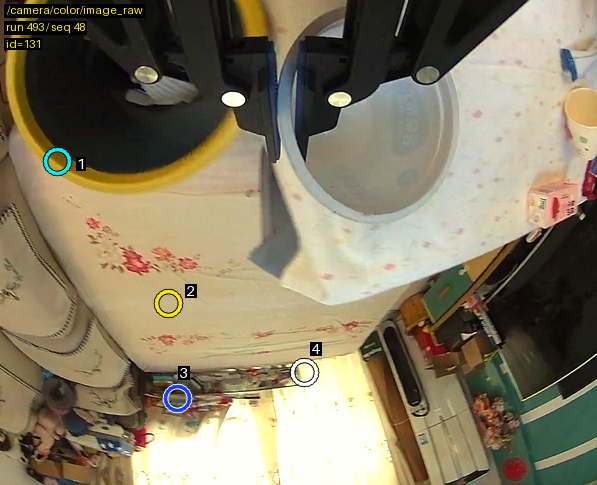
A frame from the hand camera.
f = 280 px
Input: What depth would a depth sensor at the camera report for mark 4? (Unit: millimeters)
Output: 2469
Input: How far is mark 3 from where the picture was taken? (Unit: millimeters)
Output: 1842
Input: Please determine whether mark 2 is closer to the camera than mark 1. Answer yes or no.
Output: no
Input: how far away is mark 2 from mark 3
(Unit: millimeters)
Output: 1221
